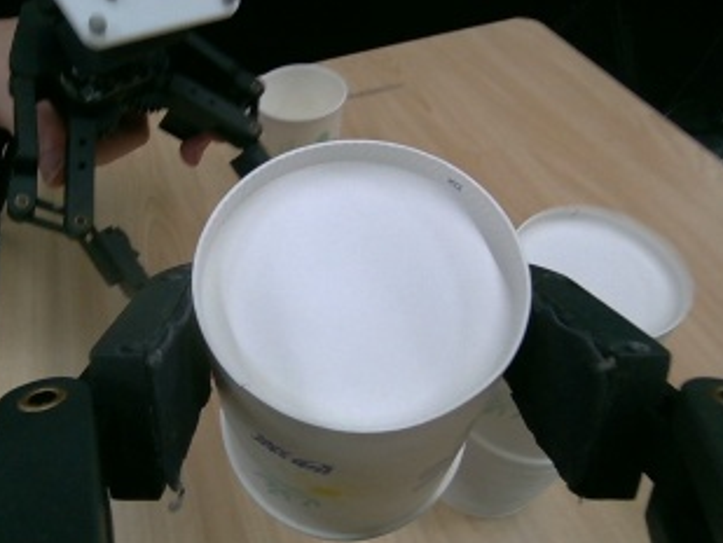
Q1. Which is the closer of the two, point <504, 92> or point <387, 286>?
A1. point <387, 286>

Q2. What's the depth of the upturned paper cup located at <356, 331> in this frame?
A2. roughly 8.1 centimeters

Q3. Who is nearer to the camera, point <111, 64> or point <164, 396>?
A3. point <164, 396>

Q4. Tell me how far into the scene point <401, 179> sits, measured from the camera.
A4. roughly 9.7 centimeters

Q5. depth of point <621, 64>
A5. roughly 136.2 centimeters

